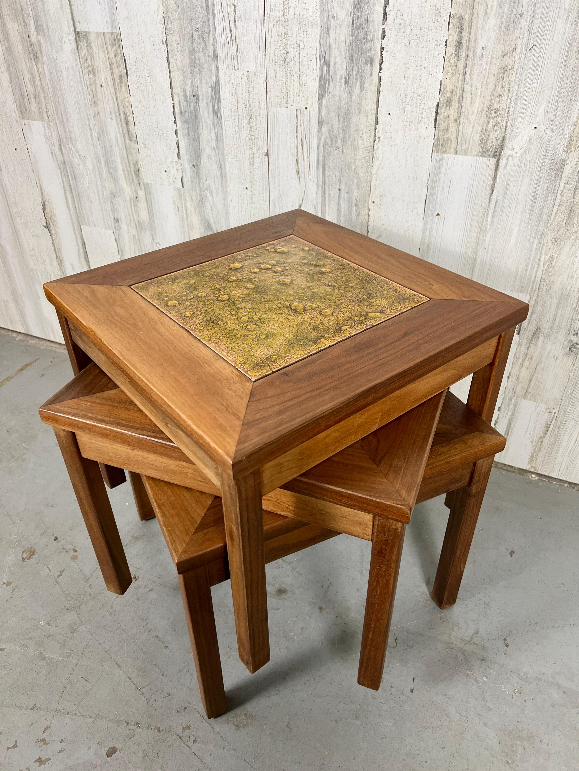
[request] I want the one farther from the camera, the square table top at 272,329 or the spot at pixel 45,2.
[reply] The spot at pixel 45,2 is farther.
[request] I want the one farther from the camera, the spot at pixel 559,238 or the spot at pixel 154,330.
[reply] The spot at pixel 559,238 is farther.
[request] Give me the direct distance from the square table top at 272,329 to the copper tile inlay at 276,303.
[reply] That's roughly 7.3 cm.
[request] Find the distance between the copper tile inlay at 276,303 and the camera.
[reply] About 109.8 cm from the camera.
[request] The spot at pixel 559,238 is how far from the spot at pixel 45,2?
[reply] About 115.3 cm apart.
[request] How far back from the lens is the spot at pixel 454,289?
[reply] About 114.7 cm from the camera.
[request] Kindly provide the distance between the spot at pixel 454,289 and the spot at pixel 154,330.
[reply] I get 46.2 cm.
